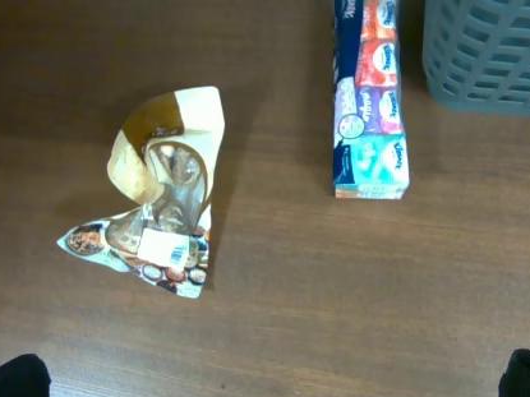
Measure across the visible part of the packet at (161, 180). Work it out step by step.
True size ≈ 20.0 cm
Edge pixels: (127, 271), (196, 88)
Apparent size = √((196 − 127)² + (271 − 88)²) = 196 px
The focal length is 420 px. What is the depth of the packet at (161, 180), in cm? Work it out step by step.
Distance = focal length × true size / apparent size = 420 × 20.0 / 196 = 42.9 cm
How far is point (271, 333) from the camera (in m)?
0.43
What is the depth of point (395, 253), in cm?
43.5
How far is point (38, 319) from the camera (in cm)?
45.0
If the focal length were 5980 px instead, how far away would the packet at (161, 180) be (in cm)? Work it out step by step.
Distance = focal length × true size / apparent size = 5980 × 20.0 / 196 = 610.2 cm
